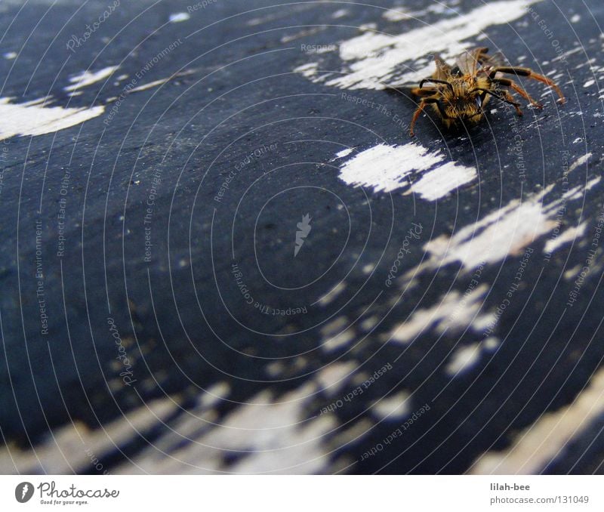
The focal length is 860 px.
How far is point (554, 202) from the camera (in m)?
0.082
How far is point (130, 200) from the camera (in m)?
0.083
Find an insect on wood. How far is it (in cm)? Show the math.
Location: (472, 88)
Edge pixels: (392, 88), (552, 81)
Apparent size = √((552 − 392)² + (88 − 81)²) = 160 px
Physical size ≈ 1.7 cm
Depth = focal length × physical size / apparent size = 860 × 1.7 / 160 = 9.1 cm
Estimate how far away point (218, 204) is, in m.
0.082
